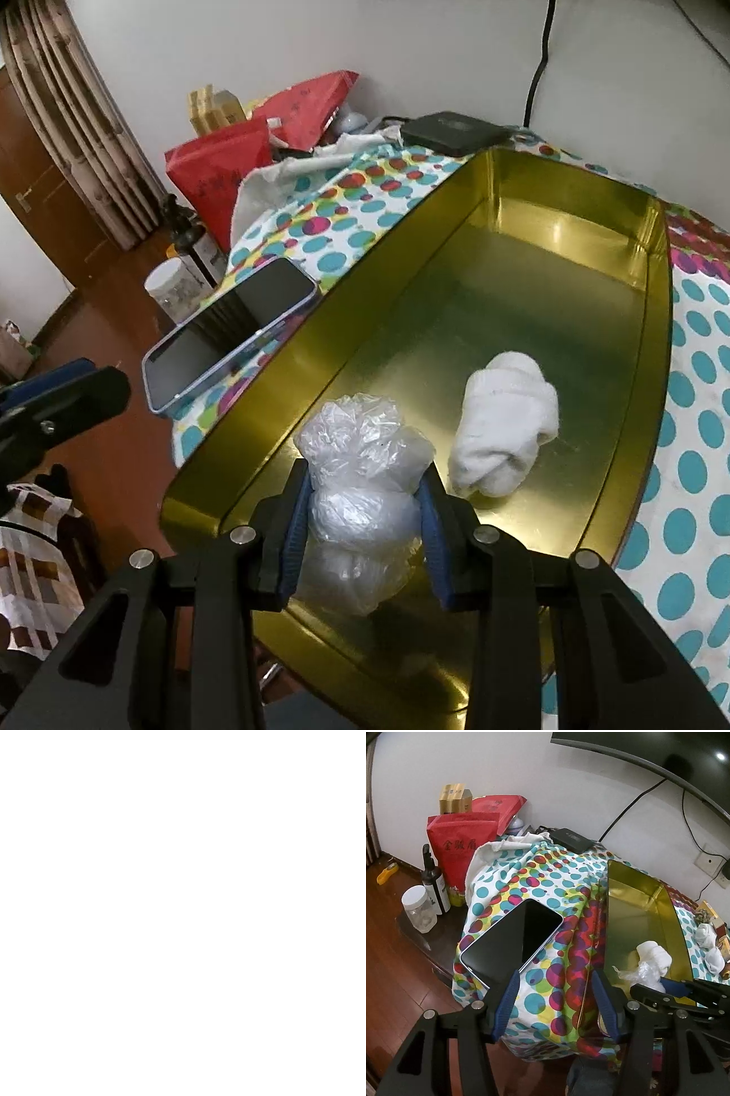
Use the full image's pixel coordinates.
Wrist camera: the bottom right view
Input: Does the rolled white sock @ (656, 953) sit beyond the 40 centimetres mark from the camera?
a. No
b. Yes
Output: a. No
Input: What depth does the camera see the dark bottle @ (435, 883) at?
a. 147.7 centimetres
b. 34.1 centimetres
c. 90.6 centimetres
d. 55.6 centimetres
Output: b. 34.1 centimetres
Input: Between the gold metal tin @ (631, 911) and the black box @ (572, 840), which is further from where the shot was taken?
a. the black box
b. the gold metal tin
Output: a. the black box
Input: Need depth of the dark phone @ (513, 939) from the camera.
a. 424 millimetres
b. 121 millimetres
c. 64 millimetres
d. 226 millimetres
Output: d. 226 millimetres
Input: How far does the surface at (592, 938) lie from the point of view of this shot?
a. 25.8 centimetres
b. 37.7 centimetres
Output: a. 25.8 centimetres
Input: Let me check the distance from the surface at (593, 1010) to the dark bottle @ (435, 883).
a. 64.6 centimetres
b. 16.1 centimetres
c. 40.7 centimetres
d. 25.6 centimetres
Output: c. 40.7 centimetres
